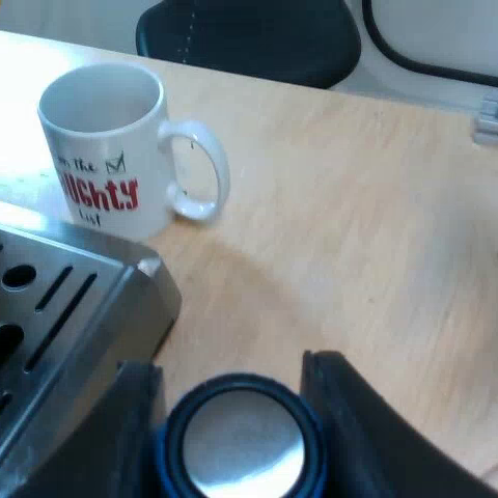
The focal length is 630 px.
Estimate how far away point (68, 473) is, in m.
0.079
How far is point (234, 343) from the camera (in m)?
0.382
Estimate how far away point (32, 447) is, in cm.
28.8
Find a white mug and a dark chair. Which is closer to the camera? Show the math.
White mug: at (108, 145), depth ≈ 37.8 cm
Dark chair: at (248, 36), depth ≈ 93.8 cm
Compare the depths: 37.8 < 93.8
Closer: white mug
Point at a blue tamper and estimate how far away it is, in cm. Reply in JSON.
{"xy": [243, 448], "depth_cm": 9.4}
